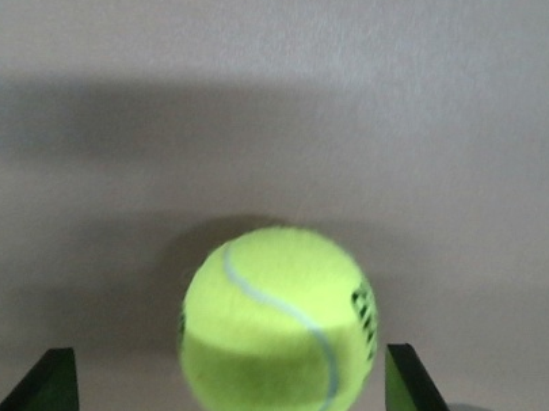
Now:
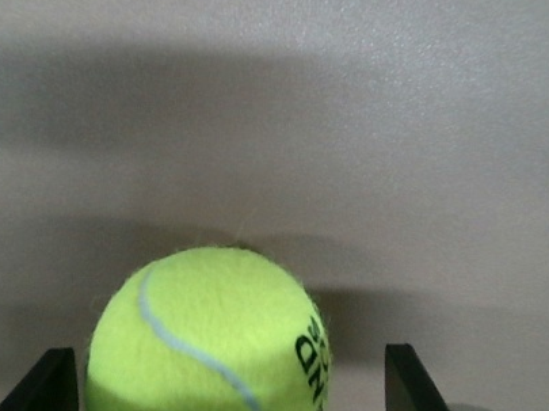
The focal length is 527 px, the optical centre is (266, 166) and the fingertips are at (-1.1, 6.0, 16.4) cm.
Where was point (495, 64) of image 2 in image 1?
[497, 71]
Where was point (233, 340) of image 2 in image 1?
[304, 293]
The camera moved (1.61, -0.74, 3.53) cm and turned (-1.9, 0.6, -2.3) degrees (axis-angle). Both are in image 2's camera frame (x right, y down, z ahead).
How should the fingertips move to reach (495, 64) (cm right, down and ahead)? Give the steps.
Same point in image 1: (497, 71)
Lens distortion: small
Corrected for the turn = (497, 71) rotated by (1.9, -0.6, 2.3) degrees = (496, 63)
Parallax in x = 496 - 495 = 1 px, too small to triangulate
Depth ≈ 16.4 cm
Right of the camera = (x - centre x) · depth / focal length = (495 - 266) · 16.4 / 527 = 7.1 cm
Down from the camera = (y - centre y) · depth / focal length = (64 - 166) · 16.4 / 527 = -3.2 cm
Offset = (right, down, depth) - fingertips = (7.1, -3.2, 16.4) - (-1.1, 6.0, 16.4) = (8.2, -9.2, 0.0) cm
If I closed now, would that point be between the fingertips? no
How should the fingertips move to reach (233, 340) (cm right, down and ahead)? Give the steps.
Same point in image 1: (304, 293)
Lens distortion: small
Corrected for the turn = (304, 293) rotated by (1.9, -0.6, 2.3) degrees = (293, 276)
Parallax in y = 276 - 340 = -64 px
Pixels from centre = 276 - 166 = 110 px
Depth = (focal length · move down - pixels from centre · move ahead) / parallax = (527 · (-0.74) - 110 · 3.53) / (-64) = (-389.98 - 388.3) / (-64) = -778.28 / (-64) = 12.2 cm
Right of the camera = (x - centre x) · depth / focal length = (233 - 266) · 12.2 / 527 = -0.8 cm
Down from the camera = (y - centre y) · depth / focal length = (340 - 166) · 12.2 / 527 = 4.0 cm
Offset = (right, down, depth) - fingertips = (-0.8, 4.0, 12.2) - (-1.1, 6.0, 16.4) = (0.3, -2.0, -4.2) cm
If I closed now, would that point be between the fingertips? no
